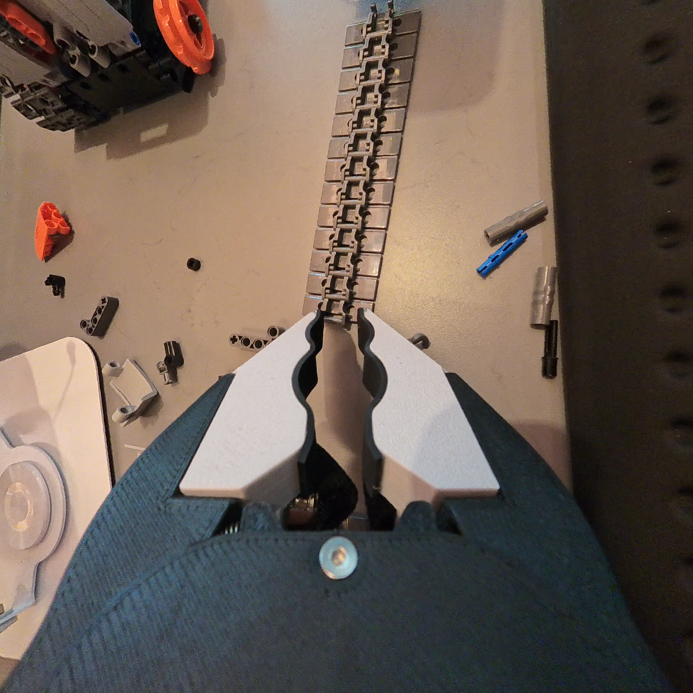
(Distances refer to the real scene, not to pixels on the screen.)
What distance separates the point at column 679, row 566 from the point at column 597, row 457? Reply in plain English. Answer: The vector from the point at column 679, row 566 to the point at column 597, row 457 has a length of 0.036 m.
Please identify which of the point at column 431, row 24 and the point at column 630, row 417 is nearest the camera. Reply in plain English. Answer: Of the point at column 431, row 24 and the point at column 630, row 417, the camera is closer to the point at column 630, row 417.
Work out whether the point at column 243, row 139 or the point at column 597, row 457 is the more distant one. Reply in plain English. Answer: Between the point at column 243, row 139 and the point at column 597, row 457, the object deeper in the scene is the point at column 243, row 139.
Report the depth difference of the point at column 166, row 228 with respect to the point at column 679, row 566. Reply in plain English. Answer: In this image, the point at column 166, row 228 is behind the point at column 679, row 566 by roughly 0.101 m.
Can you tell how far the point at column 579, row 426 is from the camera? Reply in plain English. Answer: The point at column 579, row 426 sits 0.119 m from the camera.
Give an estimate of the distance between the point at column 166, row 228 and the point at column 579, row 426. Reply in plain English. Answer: The point at column 166, row 228 and the point at column 579, row 426 are 0.250 m apart.
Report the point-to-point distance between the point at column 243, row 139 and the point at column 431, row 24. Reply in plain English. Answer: From the point at column 243, row 139 to the point at column 431, row 24 it is 0.115 m.
